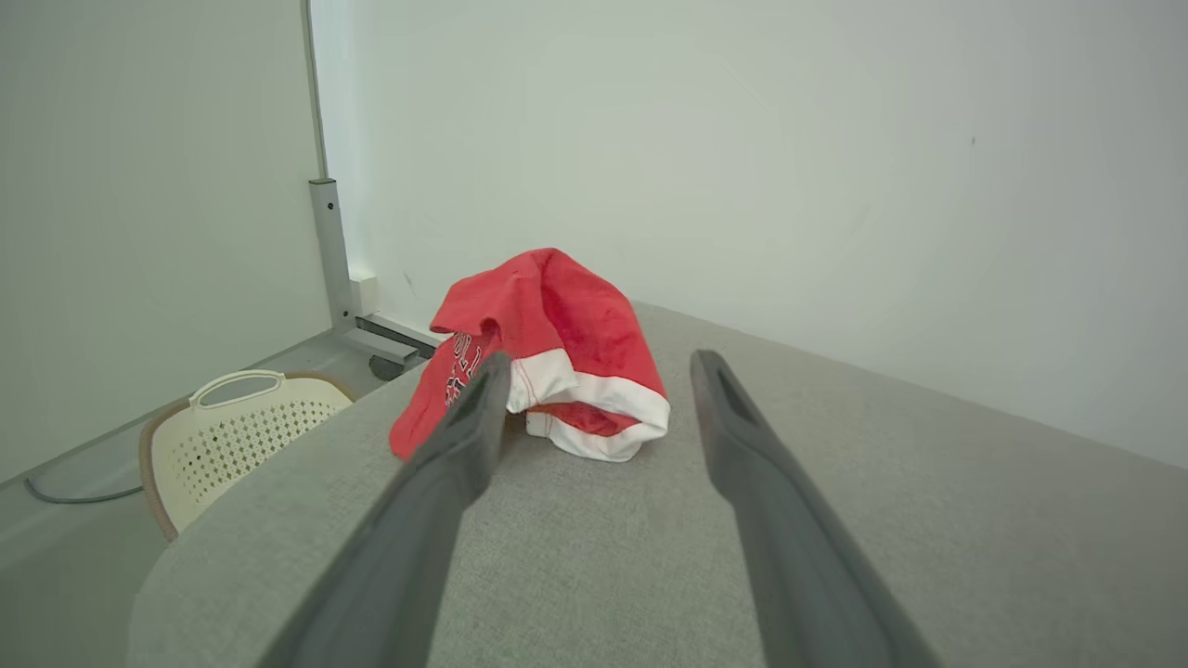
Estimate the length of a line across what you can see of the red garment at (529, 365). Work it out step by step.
True span ≈ 12.2 cm
Endpoints: (529, 433), (531, 252)
Apparent span = √((531 − 529)² + (433 − 252)²) = 181 px
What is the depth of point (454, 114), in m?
0.764
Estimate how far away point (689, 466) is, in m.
0.301
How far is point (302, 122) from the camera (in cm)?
78.8
